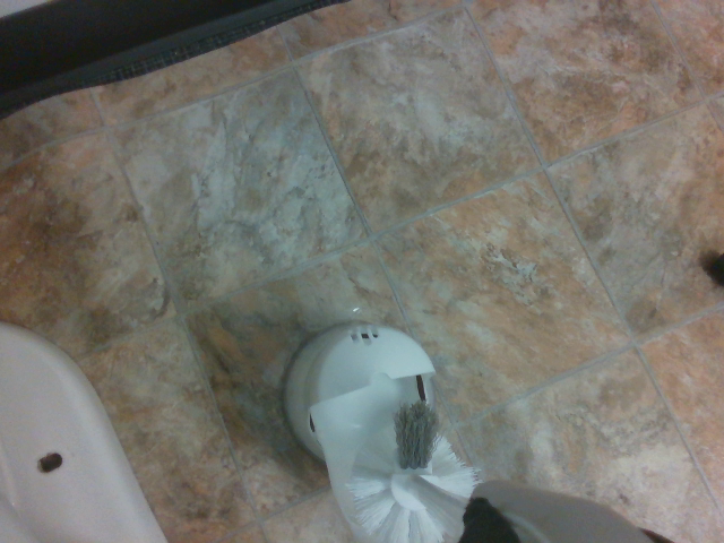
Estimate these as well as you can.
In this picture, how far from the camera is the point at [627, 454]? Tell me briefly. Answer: Depth: 58.2 centimetres.
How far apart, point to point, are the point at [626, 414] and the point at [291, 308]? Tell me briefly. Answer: Close to 30.1 centimetres.
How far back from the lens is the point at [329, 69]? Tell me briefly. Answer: Roughly 64.7 centimetres from the viewpoint.
